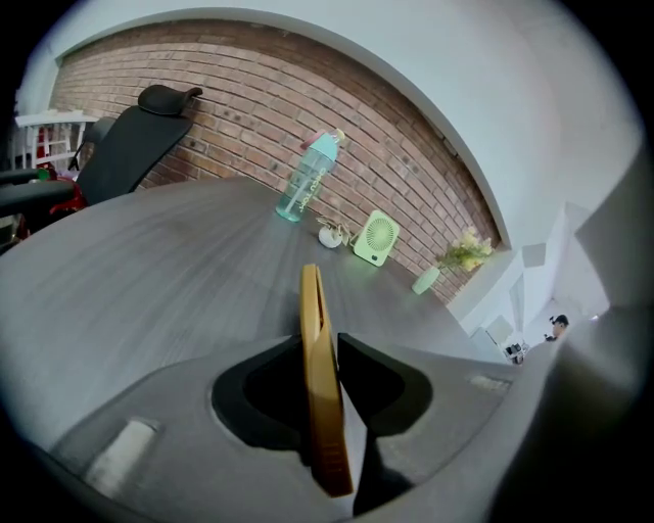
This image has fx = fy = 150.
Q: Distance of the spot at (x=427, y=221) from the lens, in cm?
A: Close to 75.0 centimetres.
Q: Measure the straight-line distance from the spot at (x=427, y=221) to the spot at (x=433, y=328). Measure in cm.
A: 61.9 centimetres
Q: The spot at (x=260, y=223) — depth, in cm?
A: 30.5 centimetres.
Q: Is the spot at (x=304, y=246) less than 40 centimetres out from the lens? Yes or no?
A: Yes.
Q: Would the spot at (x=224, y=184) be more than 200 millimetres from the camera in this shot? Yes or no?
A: Yes.
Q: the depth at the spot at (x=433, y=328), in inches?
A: Approximately 14.3 inches.
